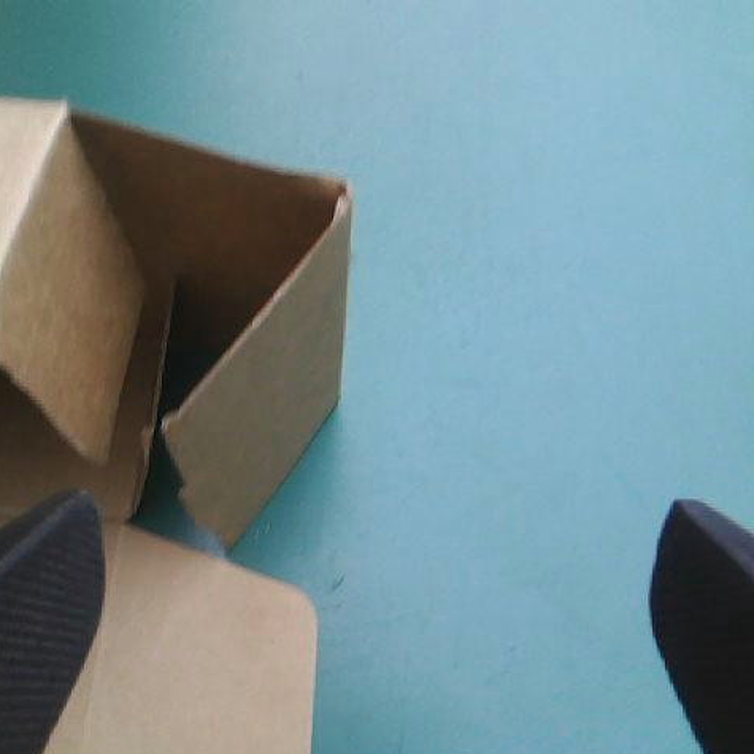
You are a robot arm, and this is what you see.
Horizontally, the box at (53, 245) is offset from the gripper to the left.
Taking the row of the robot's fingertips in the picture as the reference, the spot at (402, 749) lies below it.
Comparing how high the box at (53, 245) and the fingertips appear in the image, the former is higher.
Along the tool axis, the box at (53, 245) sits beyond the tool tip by 19 cm.
